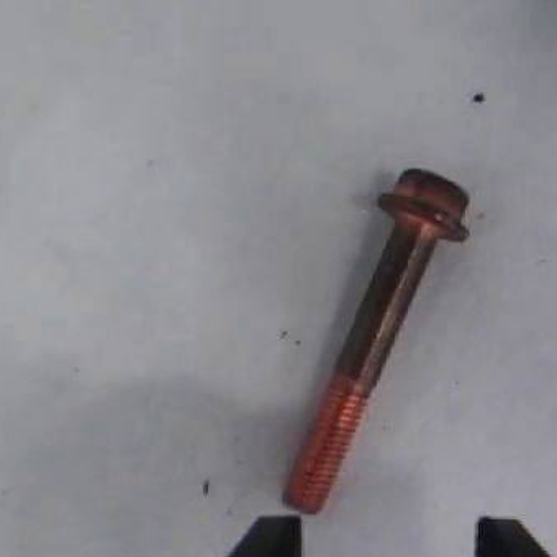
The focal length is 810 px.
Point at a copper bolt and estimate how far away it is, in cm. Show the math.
Location: (384, 336)
Edges: (300, 449), (443, 178)
Size in the image = √((443 - 300)² + (449 - 178)²) = 306 px
Actual size ≈ 6.4 cm
Depth = focal length × actual size / size in the image = 810 × 6.4 / 306 = 16.9 cm
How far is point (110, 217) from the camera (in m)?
0.17
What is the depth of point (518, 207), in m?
0.18
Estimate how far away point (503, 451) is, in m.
0.18
